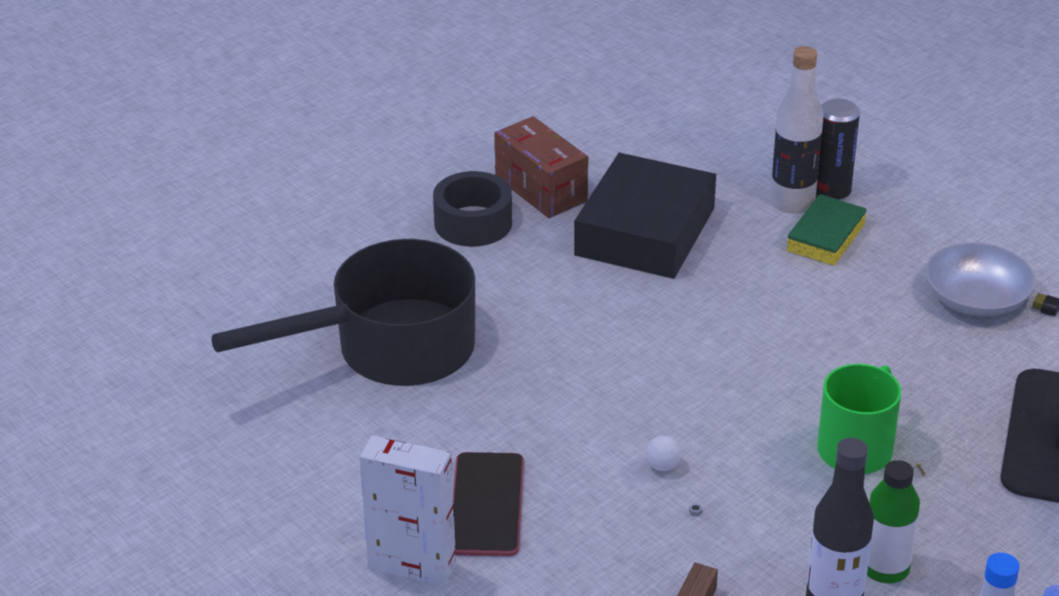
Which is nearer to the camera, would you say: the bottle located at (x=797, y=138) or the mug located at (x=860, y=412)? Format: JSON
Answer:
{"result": "mug"}
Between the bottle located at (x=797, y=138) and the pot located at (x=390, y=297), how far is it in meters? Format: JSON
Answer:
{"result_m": 0.56}
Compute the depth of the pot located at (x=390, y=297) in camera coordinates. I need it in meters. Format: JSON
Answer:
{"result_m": 2.59}
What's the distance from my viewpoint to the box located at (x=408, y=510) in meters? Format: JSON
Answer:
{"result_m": 2.16}
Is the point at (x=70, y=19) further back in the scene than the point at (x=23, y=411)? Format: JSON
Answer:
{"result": true}
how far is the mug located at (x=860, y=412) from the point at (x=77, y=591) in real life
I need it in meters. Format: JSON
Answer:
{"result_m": 0.87}
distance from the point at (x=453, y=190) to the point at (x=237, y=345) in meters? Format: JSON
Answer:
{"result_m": 0.48}
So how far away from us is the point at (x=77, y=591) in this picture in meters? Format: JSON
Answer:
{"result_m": 2.21}
